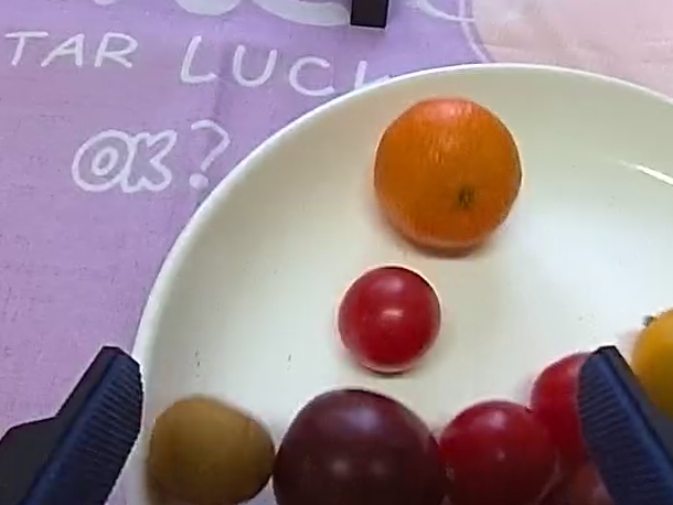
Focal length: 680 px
(1) Could a parallel gripper set to 0.02 m close around the smooth round orange fruit at x=444, y=161?
Solution: nope
(2) Before I do anything, I need to know how wide the tomato at x=388, y=315 is. Answer in a sentence.
Solution: For the tomato at x=388, y=315, the width is 0.029 m.
(3) How far is the smooth round orange fruit at x=444, y=161 to the plate at x=645, y=206? Answer in a sentence.
Solution: The real-world distance between the smooth round orange fruit at x=444, y=161 and the plate at x=645, y=206 is approximately 0.093 m.
(4) Compute the depth of the smooth round orange fruit at x=444, y=161 in camera coordinates. Answer in a sentence.
Solution: The range from the camera to the smooth round orange fruit at x=444, y=161 is 0.192 m.
